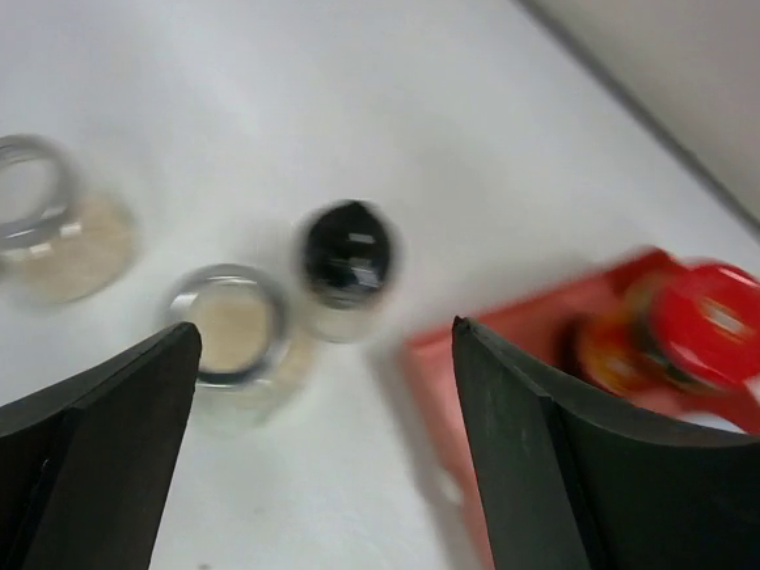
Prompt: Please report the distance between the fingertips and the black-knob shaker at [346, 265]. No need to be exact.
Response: ~12 centimetres.

